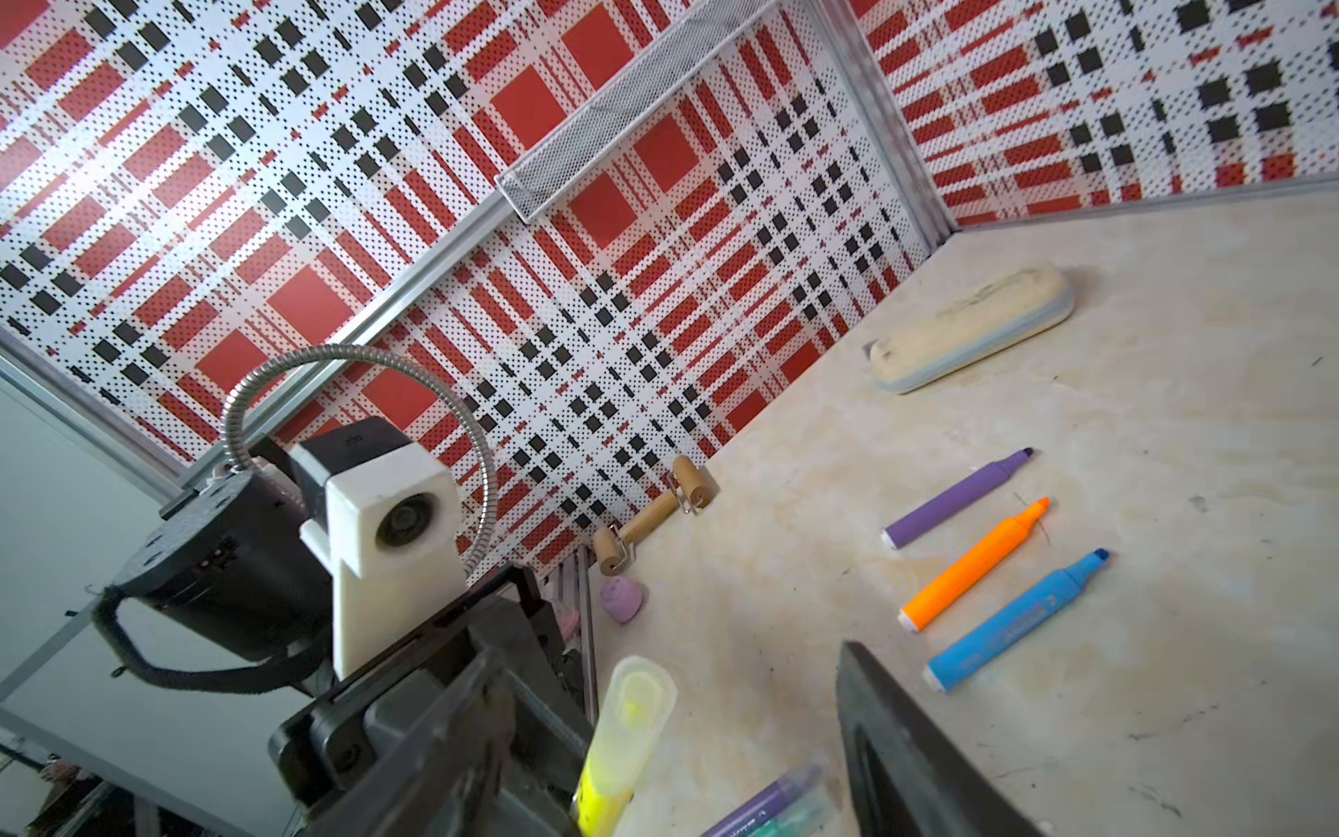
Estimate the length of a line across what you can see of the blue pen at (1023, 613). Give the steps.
Real size ≈ 12.3 cm
Edge pixels: (929, 683), (1107, 552)
Size in pixels = √((1107 - 929)² + (683 - 552)²) = 221 px
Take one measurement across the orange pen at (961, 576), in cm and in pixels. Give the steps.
Real size ≈ 12.4 cm
Edge pixels: (903, 627), (1049, 500)
Size in pixels = √((1049 - 903)² + (627 - 500)²) = 194 px
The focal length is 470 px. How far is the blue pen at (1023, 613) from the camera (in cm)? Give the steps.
Distance = focal length · real size / size in pixels = 470 · 12.3 / 221 = 26.2 cm
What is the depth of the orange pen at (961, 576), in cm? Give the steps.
Distance = focal length · real size / size in pixels = 470 · 12.4 / 194 = 30.0 cm
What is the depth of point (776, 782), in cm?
29.1
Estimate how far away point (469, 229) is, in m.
0.589
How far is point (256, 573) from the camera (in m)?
0.193
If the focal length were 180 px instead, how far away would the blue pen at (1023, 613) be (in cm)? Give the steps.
Distance = focal length · real size / size in pixels = 180 · 12.3 / 221 = 10.0 cm
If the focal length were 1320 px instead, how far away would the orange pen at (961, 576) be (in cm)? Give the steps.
Distance = focal length · real size / size in pixels = 1320 · 12.4 / 194 = 84.4 cm
